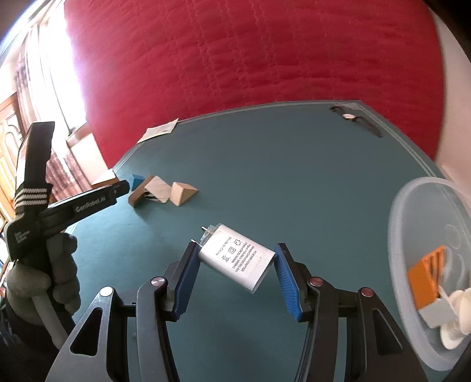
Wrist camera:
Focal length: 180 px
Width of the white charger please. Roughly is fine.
0.03 m
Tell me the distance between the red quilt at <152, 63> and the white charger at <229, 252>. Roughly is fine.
0.69 m
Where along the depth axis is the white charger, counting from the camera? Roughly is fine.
0.11 m
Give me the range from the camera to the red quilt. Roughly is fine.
0.46 m
